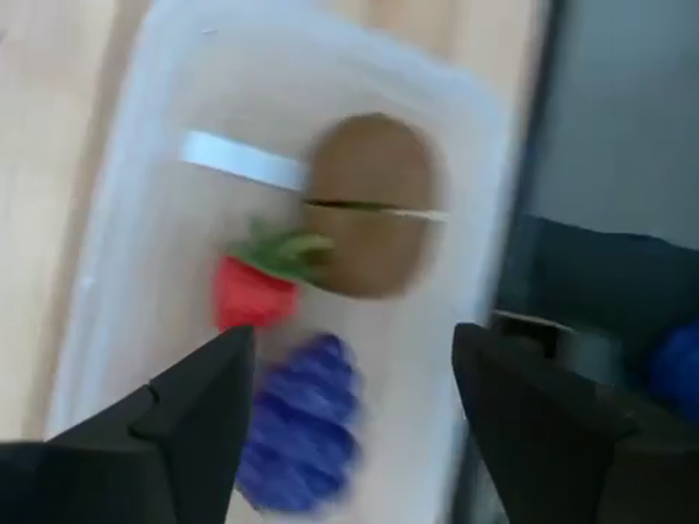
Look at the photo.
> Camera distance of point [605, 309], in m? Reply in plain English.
The depth of point [605, 309] is 0.601 metres.
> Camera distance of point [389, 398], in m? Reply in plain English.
The depth of point [389, 398] is 0.213 metres.
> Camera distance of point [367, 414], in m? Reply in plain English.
The depth of point [367, 414] is 0.208 metres.
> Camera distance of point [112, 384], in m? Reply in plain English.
The depth of point [112, 384] is 0.165 metres.
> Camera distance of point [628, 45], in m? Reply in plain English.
The depth of point [628, 45] is 1.283 metres.
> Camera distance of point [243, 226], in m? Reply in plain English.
The depth of point [243, 226] is 0.182 metres.
